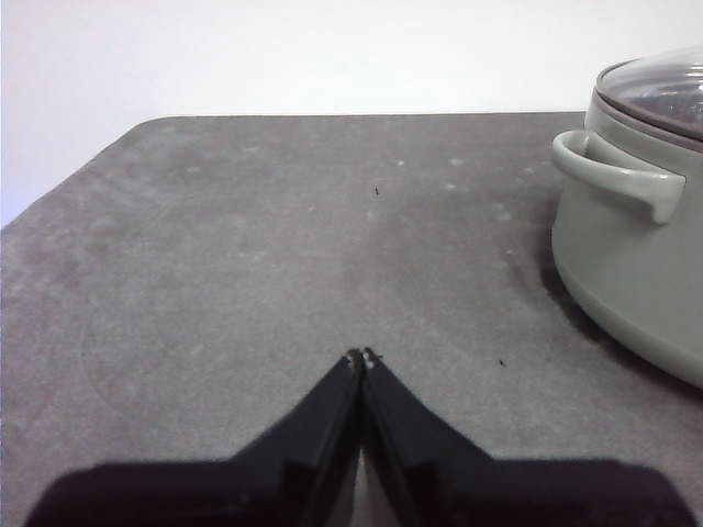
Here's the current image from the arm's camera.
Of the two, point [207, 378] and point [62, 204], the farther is point [62, 204].
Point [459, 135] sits 65.6 cm from the camera.
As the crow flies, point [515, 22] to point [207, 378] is 64.4 cm.
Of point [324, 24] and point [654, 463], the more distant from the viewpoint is point [324, 24].
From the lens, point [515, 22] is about 69.2 cm away.
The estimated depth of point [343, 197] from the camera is 49.8 cm.
